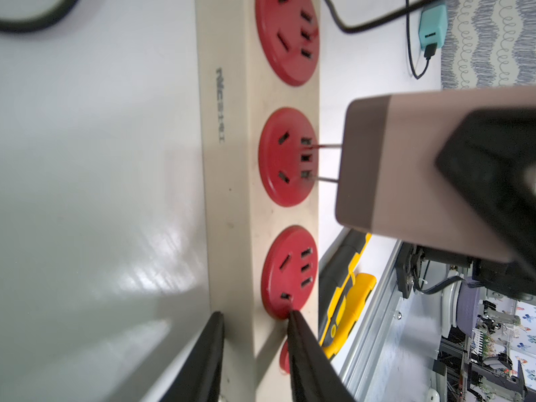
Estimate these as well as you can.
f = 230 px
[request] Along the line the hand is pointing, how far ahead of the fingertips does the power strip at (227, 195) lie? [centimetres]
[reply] 1.2
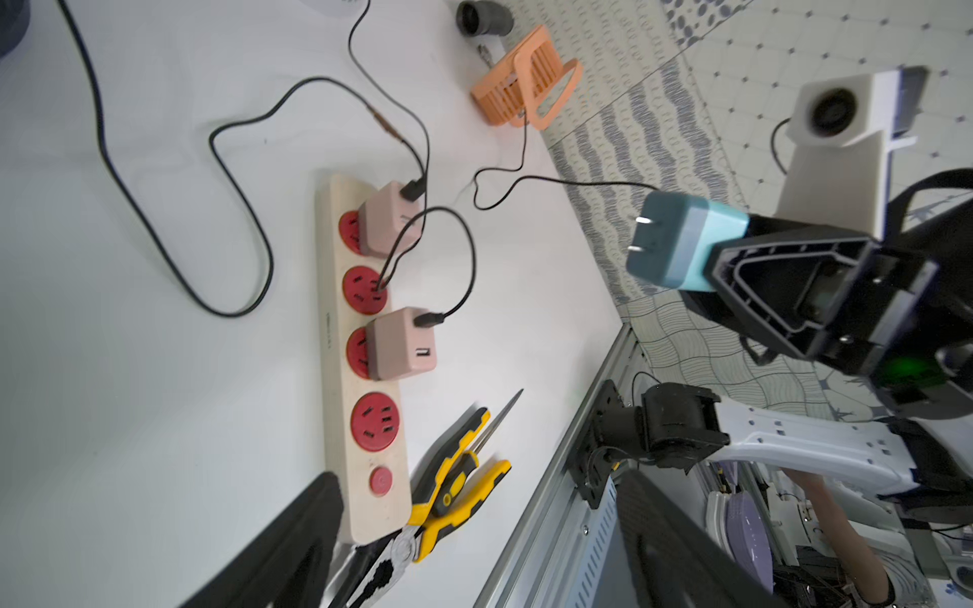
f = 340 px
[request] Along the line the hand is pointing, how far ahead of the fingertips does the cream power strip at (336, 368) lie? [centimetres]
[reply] 12.1
